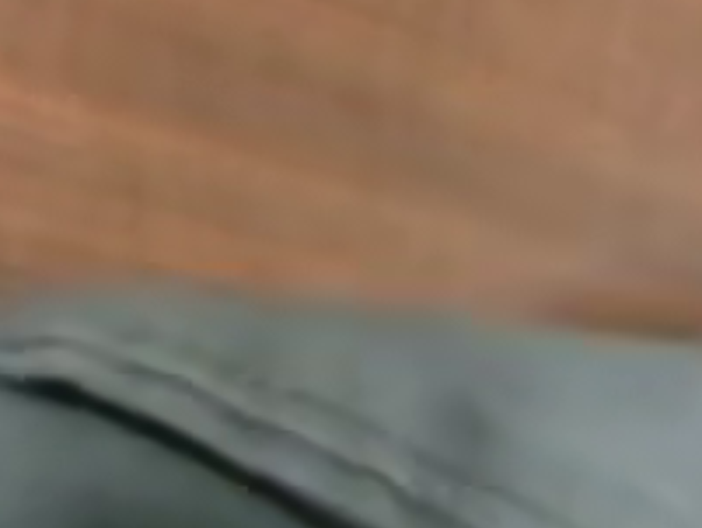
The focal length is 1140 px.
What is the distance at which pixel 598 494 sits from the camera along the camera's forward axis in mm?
154

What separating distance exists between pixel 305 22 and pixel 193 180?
0.031 metres

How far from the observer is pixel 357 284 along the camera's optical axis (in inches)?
6.08

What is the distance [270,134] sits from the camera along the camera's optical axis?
15.1 cm

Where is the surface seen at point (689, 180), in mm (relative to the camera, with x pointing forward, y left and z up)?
(199, -57, 15)

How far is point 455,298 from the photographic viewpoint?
0.164 metres

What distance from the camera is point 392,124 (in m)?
0.164

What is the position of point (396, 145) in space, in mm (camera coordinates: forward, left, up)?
(163, -6, 17)

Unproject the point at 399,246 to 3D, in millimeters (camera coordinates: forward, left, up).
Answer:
(160, -6, 3)

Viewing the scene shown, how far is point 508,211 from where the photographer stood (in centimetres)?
17.3

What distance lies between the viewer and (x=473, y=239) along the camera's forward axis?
0.551 ft

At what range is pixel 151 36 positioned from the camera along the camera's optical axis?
0.471ft

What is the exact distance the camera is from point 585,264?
0.180 m
